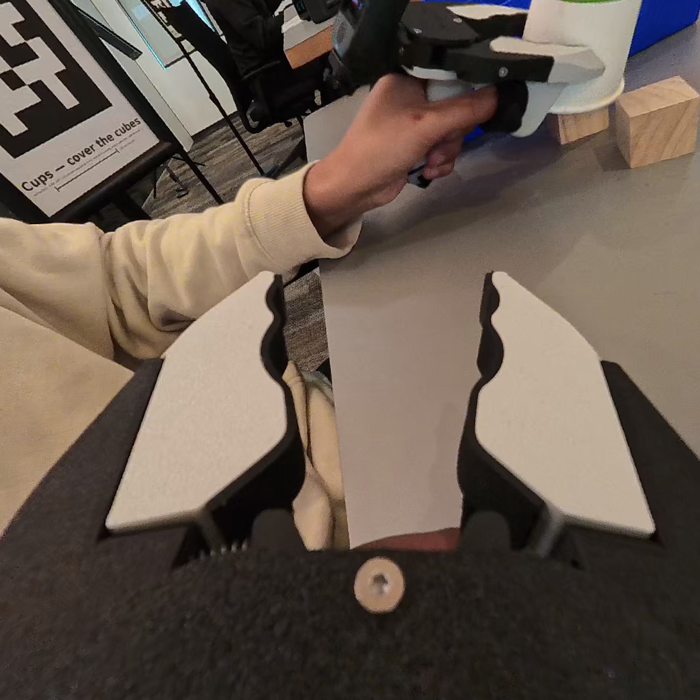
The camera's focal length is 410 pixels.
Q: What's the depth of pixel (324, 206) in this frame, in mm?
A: around 310 millimeters
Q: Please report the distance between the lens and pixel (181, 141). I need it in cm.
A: around 426 centimeters
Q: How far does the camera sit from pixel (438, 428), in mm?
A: around 215 millimeters
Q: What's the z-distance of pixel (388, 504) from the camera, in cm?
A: around 20 centimeters
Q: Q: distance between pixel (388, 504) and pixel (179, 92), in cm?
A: around 510 centimeters
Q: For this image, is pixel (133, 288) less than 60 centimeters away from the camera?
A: yes
